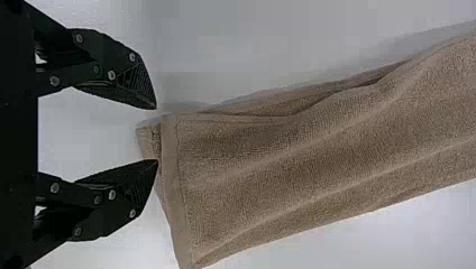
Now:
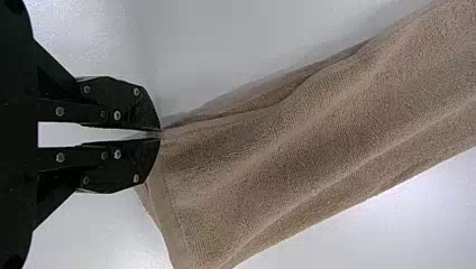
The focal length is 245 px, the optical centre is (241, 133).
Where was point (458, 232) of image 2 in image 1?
[449, 253]
